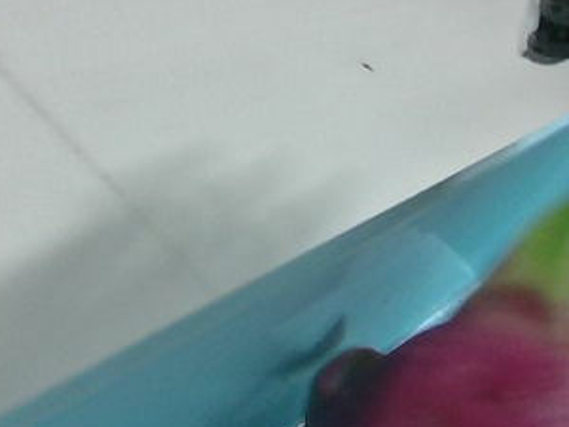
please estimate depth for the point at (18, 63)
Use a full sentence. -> From the viewpoint of this photo, the point at (18, 63) is 14.1in away.
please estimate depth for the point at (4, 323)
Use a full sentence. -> In camera coordinates, the point at (4, 323) has a depth of 10.8in.
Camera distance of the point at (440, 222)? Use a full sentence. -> The distance from the camera to the point at (440, 222) is 10.0in.
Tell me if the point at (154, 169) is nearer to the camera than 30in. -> Yes
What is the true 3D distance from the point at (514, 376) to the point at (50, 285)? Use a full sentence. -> The actual distance between the point at (514, 376) and the point at (50, 285) is close to 6.4in.
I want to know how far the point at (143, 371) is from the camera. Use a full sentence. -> In camera coordinates, the point at (143, 371) has a depth of 6.8in.
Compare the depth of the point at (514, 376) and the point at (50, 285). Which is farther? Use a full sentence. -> Given the point at (514, 376) and the point at (50, 285), the farther one from the lens is the point at (50, 285).
